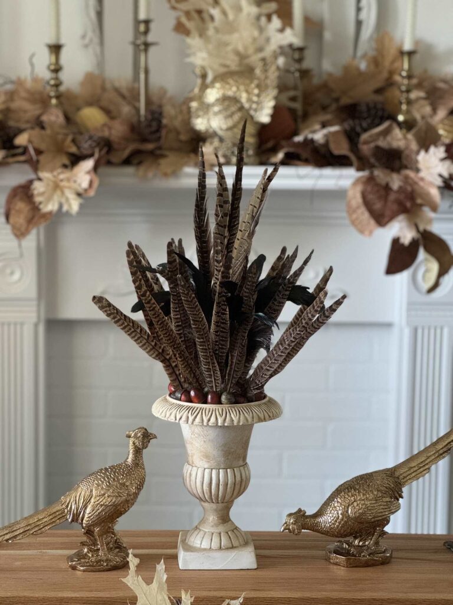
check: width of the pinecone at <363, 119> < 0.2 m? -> yes
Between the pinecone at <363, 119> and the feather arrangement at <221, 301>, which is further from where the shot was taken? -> Farther: the pinecone
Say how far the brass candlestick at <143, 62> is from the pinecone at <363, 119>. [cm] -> Around 57.7 cm.
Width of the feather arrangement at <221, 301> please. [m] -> I'd say 0.483 m.
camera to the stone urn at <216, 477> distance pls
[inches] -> Close to 78.8 in.
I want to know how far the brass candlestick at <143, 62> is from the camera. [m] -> Roughly 2.889 m from the viewpoint.
